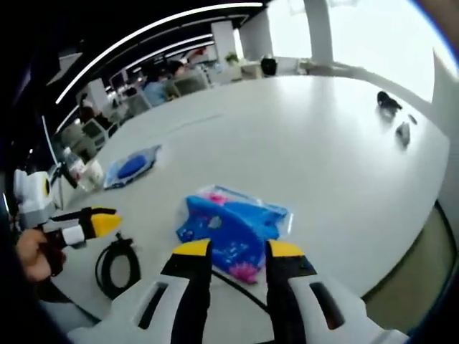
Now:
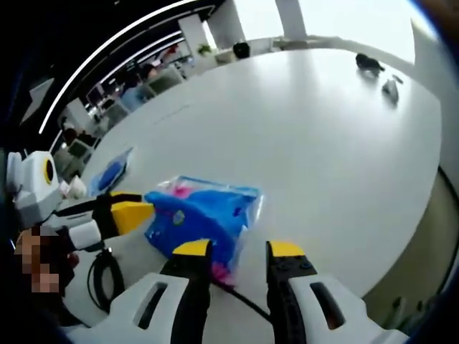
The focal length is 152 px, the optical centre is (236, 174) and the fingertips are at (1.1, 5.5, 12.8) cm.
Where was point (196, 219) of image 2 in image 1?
[234, 226]
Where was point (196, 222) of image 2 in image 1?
[235, 228]
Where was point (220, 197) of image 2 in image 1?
[255, 210]
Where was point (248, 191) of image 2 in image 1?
[278, 209]
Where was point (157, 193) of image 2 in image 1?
[197, 197]
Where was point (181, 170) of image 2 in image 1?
[211, 178]
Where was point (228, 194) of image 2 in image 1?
[262, 209]
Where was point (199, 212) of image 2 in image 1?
[239, 220]
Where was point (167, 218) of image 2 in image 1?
[203, 221]
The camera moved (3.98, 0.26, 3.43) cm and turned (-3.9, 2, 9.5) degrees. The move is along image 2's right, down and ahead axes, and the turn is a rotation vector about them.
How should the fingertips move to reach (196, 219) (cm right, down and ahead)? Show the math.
Same point in image 1: (234, 226)
Lens distortion: too large to triangulate
Depth ≈ 14.3 cm
Right of the camera ≈ -4.0 cm
Down from the camera ≈ 4.5 cm
From the fingertips = (right, down, depth) - fingertips = (-4.0, 4.5, 14.3) - (1.1, 5.5, 12.8) = (-5.1, -1.0, 1.5) cm
Between the fingers? no
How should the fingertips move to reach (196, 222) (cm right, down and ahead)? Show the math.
Same point in image 1: (235, 228)
Lens distortion: small
Without the rotation = (235, 228) rotated by (3.9, -2, -9.5) degrees = (238, 217)
Parallax in x = 238 - 196 = 42 px
Pixels from centre = 238 - 236 = 2 px
Depth = (focal length * move right - pixels from centre * move ahead) / parallax = (152 * 3.98 - 2 * 3.43) / 42 = (604.96 - 6.86) / 42 = 598.1 / 42 = 14.2 cm
Right of the camera ≈ -3.9 cm
Down from the camera ≈ 4.8 cm
From the fingertips = (right, down, depth) - fingertips = (-3.9, 4.8, 14.2) - (1.1, 5.5, 12.8) = (-5.0, -0.7, 1.4) cm
Between the fingers? no
